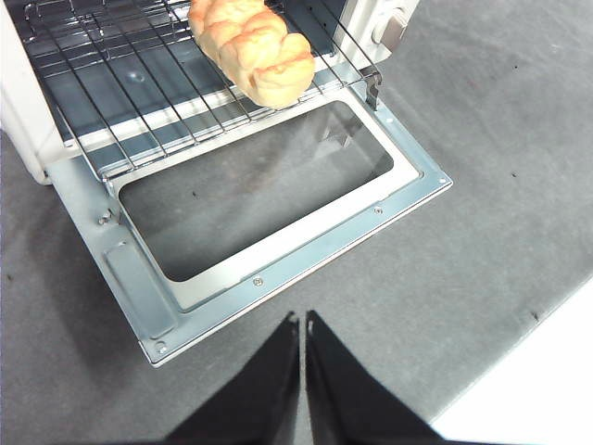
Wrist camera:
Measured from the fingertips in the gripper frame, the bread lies 2.5 centimetres left, 7.4 centimetres up and 20.8 centimetres forward.
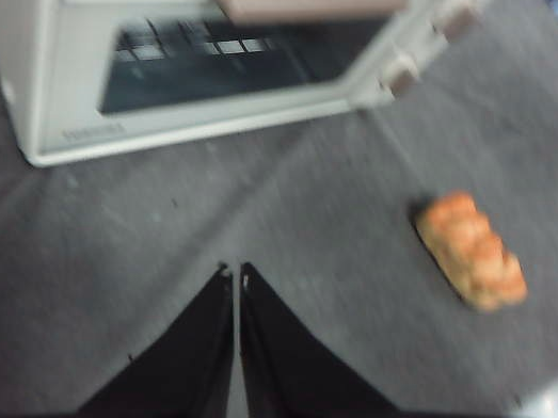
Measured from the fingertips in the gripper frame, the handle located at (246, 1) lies 0.5 centimetres right, 6.2 centimetres up and 13.8 centimetres forward.
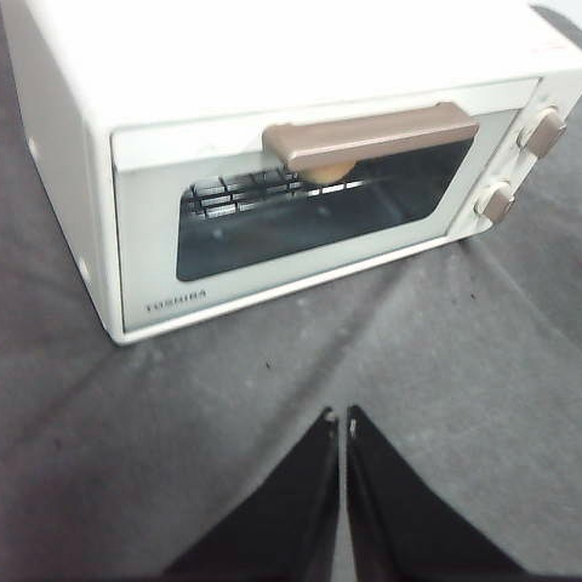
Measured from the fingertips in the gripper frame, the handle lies 0.3 centimetres right, 4.5 centimetres up and 18.5 centimetres forward.
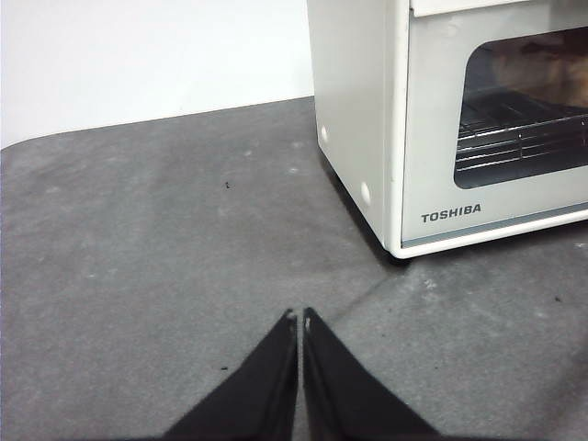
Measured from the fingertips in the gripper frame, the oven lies 8.3 centimetres right, 5.3 centimetres up and 12.2 centimetres forward.
